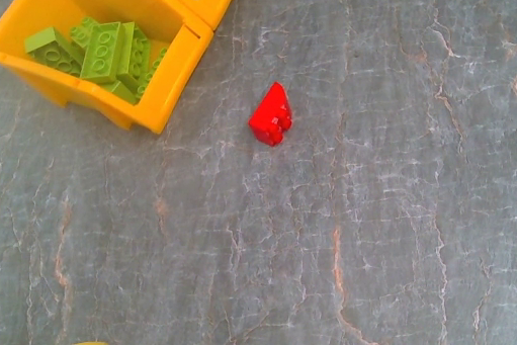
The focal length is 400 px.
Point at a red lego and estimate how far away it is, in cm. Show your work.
Pixel: (271, 119)
Edges: (259, 140), (286, 98)
Size in pixels = sqrt((286 - 259)^2 + (140 - 98)^2) = 50 px
Actual size ≈ 4.4 cm
Distance = focal length * actual size / size in pixels = 400 * 4.4 / 50 = 35.2 cm
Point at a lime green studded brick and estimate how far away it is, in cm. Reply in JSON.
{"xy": [106, 36], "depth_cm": 39.9}
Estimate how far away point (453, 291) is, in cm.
31.0
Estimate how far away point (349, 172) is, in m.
0.354
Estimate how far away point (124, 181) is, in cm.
39.1
